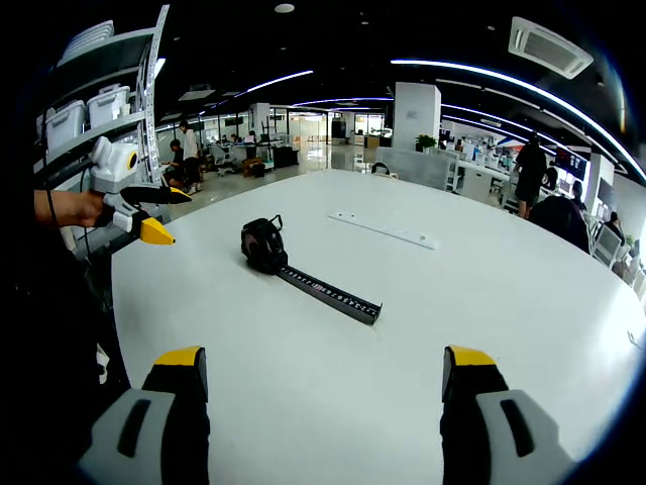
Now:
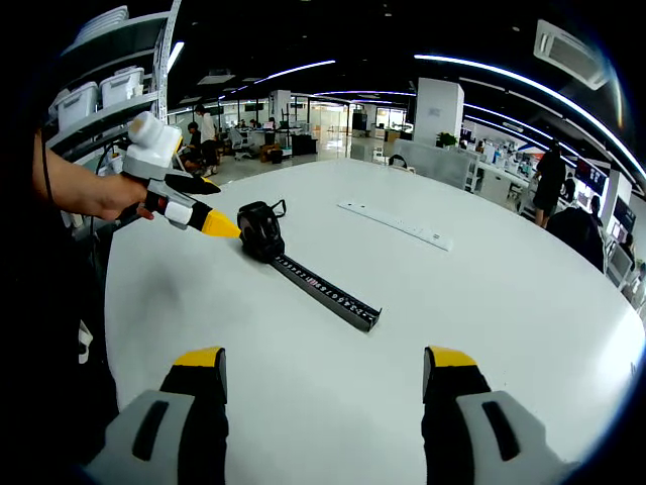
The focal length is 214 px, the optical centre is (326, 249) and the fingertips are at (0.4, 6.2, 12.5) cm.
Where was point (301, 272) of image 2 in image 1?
[306, 279]
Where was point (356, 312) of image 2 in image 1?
[361, 309]
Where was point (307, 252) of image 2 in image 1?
[304, 260]
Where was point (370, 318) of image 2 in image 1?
[374, 313]
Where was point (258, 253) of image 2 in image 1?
[265, 265]
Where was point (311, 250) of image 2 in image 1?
[308, 258]
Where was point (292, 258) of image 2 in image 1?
[295, 267]
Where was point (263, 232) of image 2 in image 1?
[269, 247]
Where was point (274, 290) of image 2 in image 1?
[280, 297]
